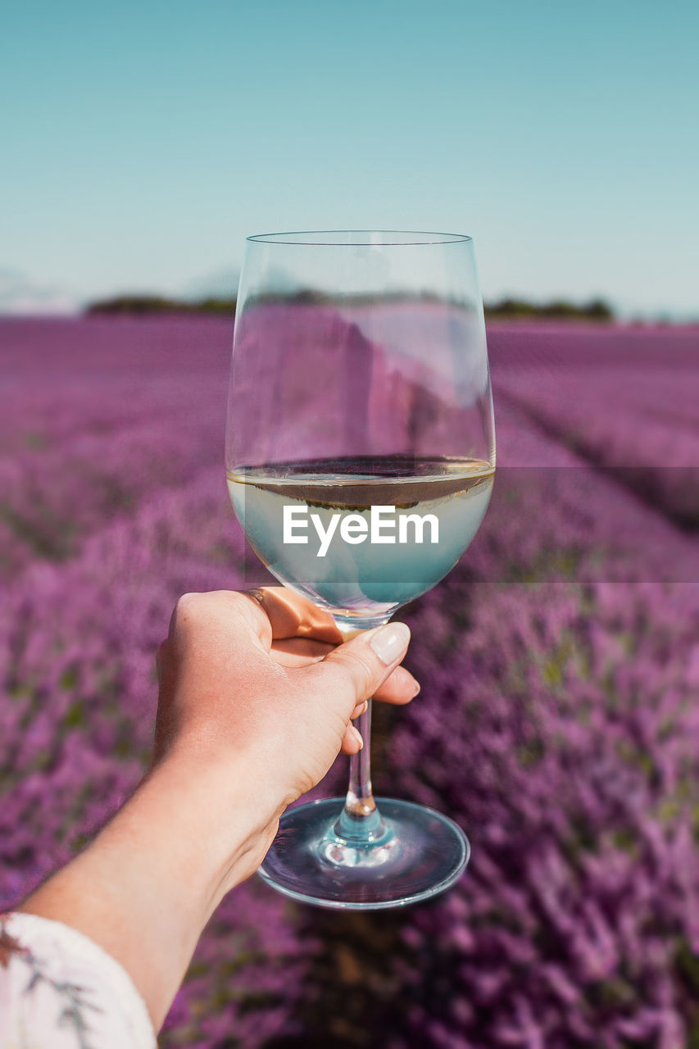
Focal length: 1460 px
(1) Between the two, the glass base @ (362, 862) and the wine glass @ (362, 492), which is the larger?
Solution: The wine glass.
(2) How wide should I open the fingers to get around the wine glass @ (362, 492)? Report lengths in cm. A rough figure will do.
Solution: 8 cm.
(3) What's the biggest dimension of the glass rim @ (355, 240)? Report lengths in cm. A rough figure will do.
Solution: 7 cm.
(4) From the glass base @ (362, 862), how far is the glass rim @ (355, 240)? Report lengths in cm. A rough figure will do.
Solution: 21 cm.
